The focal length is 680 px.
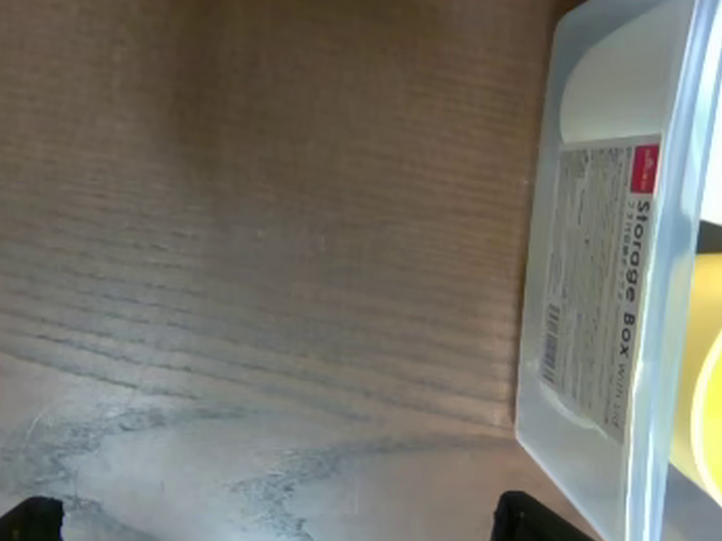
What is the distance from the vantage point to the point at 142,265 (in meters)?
0.23

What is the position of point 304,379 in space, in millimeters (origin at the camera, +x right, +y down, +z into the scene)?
(-22, 41, 254)

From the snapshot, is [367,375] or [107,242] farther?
[367,375]

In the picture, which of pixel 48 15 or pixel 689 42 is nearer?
pixel 689 42

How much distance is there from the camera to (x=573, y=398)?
22.1cm

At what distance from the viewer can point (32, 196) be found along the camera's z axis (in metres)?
0.22

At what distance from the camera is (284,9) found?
23.3cm

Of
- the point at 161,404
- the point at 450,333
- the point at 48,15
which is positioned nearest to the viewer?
the point at 48,15

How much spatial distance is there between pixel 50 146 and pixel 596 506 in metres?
0.20

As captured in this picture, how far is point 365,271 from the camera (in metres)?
0.25

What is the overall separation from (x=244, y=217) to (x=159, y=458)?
9.7 centimetres

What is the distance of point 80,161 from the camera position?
22.5cm

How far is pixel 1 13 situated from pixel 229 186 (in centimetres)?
9.5

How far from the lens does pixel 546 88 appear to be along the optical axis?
259 mm

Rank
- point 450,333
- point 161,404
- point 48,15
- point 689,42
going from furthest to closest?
1. point 450,333
2. point 161,404
3. point 48,15
4. point 689,42

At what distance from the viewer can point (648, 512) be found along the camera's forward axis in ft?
0.58

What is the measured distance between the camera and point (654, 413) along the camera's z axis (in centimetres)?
17.8

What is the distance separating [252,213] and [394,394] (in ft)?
0.29

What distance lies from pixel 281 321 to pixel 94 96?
0.10 m

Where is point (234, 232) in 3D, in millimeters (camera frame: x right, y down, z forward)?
(-46, -14, 240)

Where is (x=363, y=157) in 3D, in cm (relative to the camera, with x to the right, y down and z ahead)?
(0.0, -4.1, 24.7)

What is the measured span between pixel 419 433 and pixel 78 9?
19.8 centimetres

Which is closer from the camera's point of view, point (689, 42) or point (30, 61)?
point (689, 42)
